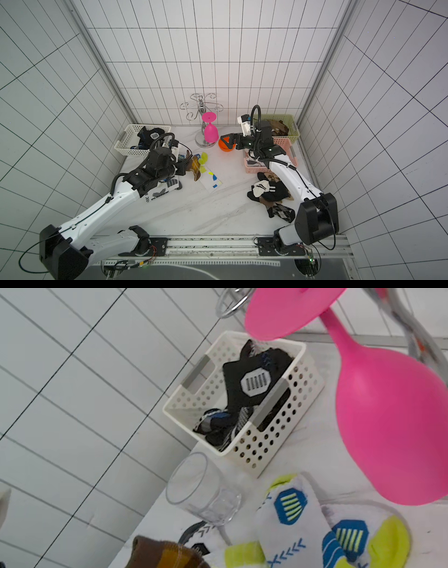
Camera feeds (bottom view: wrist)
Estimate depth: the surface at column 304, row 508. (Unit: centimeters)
roughly 46.2 centimeters
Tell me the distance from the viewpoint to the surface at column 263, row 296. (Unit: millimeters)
roughly 206 millimeters
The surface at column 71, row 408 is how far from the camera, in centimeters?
roughly 71.9 centimeters
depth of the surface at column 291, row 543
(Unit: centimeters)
roughly 43.6 centimeters
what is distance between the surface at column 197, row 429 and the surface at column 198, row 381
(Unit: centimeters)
roughly 12.2 centimeters
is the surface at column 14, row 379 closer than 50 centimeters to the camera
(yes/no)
no
